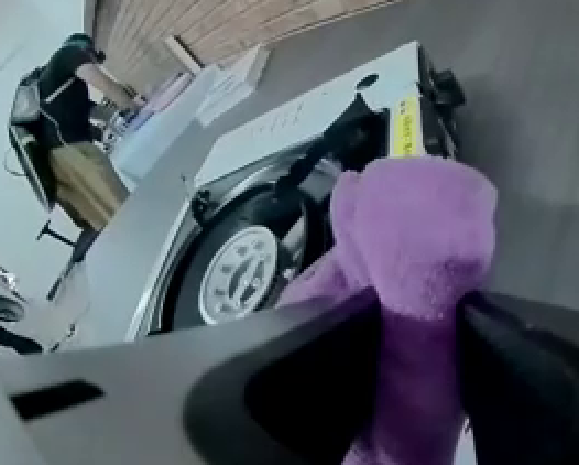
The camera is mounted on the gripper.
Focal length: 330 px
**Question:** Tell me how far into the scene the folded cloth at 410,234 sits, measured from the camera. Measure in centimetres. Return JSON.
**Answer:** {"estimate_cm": 9.5}

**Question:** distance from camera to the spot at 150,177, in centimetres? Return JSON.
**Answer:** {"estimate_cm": 88.7}

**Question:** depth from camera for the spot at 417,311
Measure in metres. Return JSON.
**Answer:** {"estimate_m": 0.095}

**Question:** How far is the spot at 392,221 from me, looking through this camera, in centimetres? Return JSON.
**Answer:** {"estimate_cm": 9.8}

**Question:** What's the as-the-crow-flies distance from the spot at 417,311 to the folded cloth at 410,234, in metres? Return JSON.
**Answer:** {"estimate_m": 0.023}

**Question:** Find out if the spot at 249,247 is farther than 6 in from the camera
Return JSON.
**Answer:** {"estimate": true}

